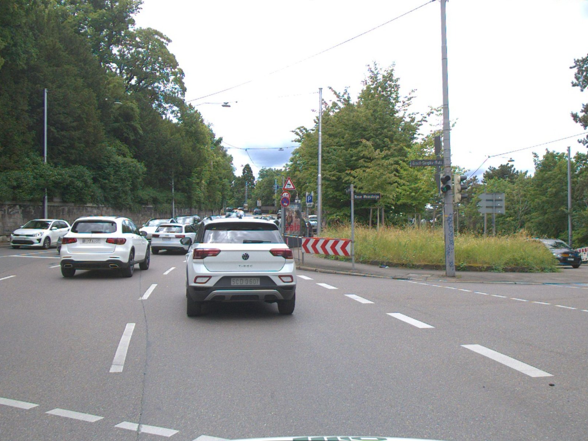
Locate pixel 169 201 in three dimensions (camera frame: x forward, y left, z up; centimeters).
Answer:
(6109, 1268, 185)

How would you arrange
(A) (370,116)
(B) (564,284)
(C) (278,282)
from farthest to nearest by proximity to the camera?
(A) (370,116) → (B) (564,284) → (C) (278,282)

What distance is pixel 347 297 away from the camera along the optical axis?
1218 centimetres

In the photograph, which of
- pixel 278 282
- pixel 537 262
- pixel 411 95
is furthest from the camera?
pixel 411 95

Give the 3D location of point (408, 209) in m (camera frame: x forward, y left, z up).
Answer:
(40.04, -7.78, 0.70)

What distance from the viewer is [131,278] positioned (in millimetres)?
16726

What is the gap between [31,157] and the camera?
115 feet

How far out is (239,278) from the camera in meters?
8.66

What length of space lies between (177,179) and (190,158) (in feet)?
12.8

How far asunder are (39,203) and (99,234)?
75.9 ft

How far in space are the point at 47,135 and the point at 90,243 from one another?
2447 cm

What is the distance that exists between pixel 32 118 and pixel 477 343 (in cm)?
3601

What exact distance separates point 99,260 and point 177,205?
49.4 meters

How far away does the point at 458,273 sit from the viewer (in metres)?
19.2

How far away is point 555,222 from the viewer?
63.1 metres

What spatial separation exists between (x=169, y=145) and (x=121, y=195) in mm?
12620

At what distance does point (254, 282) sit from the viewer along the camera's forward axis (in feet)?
28.8

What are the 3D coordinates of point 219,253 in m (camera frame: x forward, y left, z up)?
(8.78, 1.09, -0.46)

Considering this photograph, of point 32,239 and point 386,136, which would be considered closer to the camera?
point 32,239

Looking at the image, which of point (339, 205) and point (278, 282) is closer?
point (278, 282)

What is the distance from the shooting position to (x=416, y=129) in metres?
39.1

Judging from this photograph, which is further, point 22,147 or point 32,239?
point 22,147

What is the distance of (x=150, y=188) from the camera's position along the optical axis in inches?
2138
